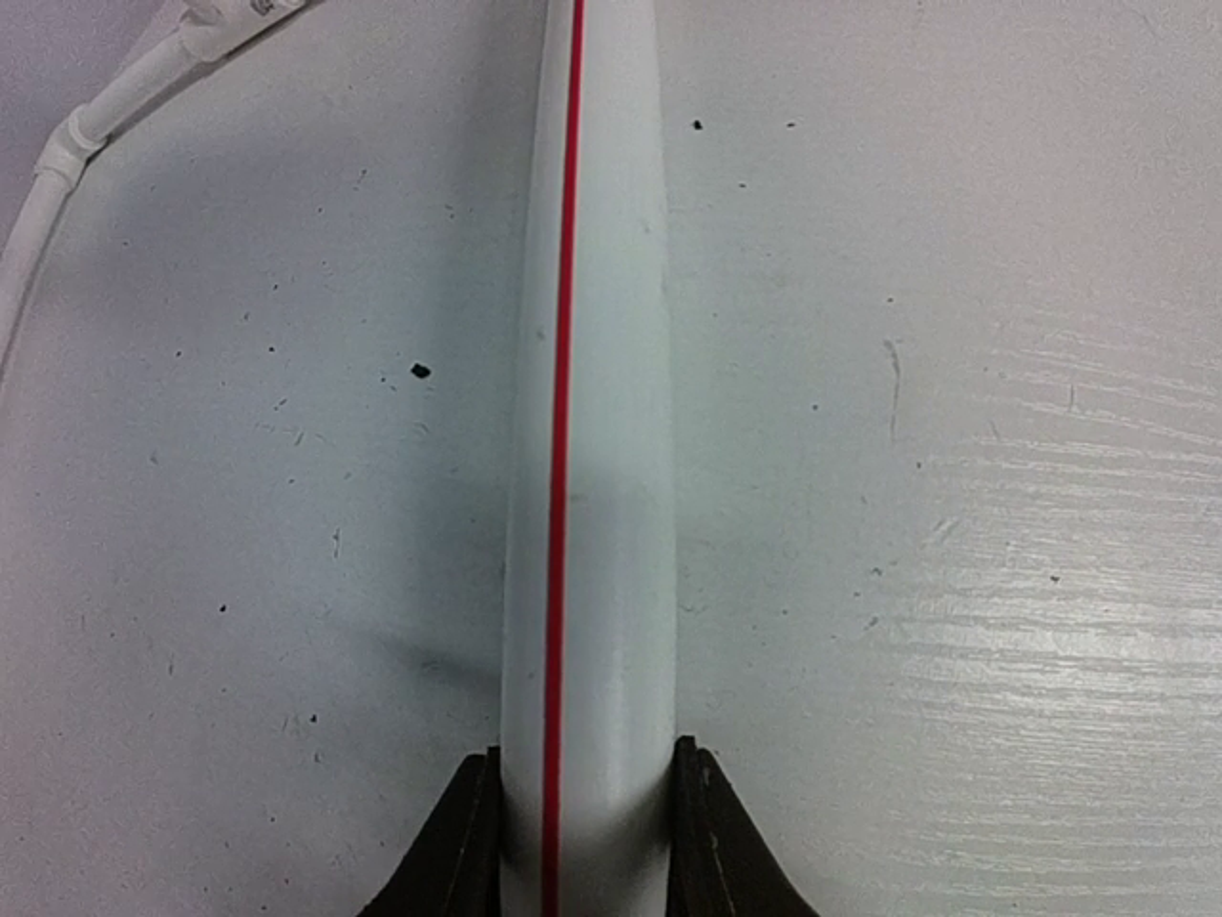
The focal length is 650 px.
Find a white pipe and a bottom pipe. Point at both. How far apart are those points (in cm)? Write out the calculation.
White pipe: pixel (592, 383), depth ≈ 9.8 cm
Bottom pipe: pixel (581, 478), depth ≈ 9.3 cm
Gap across the image ≈ 1.4 cm
Depth gap = 9.8 - 9.3 = 0.5 cm
Distance = sqrt(gap across the image^2 + depth gap^2) = sqrt(1.4^2 + 0.5^2) = 1.5 cm
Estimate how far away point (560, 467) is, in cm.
9.4
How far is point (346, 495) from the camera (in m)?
0.14
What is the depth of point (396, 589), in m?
0.12
